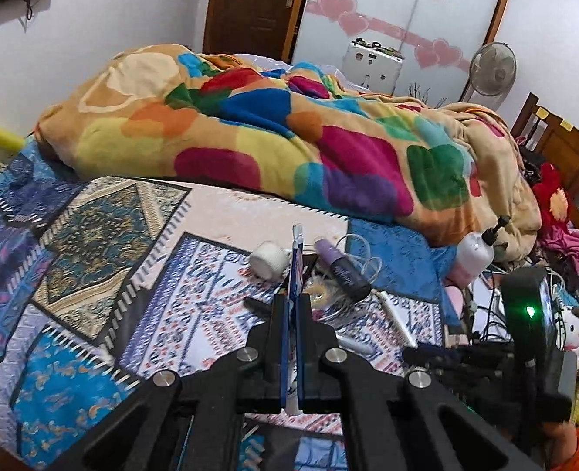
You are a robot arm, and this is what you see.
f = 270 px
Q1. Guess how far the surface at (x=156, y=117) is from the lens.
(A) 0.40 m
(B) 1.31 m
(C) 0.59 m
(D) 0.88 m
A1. A

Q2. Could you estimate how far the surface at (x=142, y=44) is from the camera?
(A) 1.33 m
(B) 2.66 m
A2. A

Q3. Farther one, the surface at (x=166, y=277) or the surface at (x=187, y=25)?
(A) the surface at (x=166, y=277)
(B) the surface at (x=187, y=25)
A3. B

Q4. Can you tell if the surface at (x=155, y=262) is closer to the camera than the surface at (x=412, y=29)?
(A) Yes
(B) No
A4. A

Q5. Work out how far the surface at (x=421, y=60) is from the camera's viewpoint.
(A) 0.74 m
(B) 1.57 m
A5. B

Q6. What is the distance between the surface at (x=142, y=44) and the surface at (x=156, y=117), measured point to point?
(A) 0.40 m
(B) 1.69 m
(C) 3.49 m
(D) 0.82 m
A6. B

